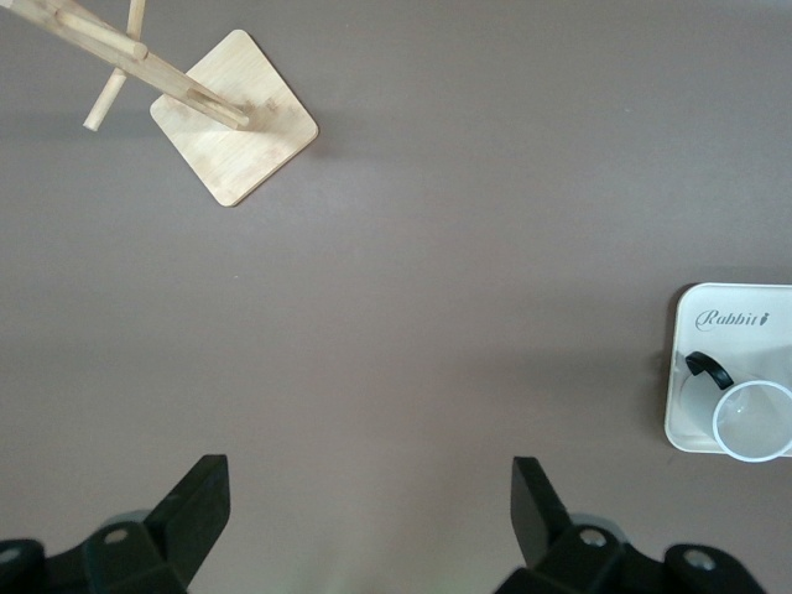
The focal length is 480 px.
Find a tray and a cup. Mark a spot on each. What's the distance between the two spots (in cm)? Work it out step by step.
Tray: at (730, 324), depth ≈ 60.0 cm
Cup: at (753, 423), depth ≈ 59.4 cm
Difference across the image ≈ 12.6 cm
Depth difference = 60.0 − 59.4 = 0.6 cm
Distance = √(difference across the image² + depth difference²) = √(12.6² + 0.6²) = 12.6 cm
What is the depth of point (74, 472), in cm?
69.1
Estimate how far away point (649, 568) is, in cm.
10.2
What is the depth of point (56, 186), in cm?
63.7
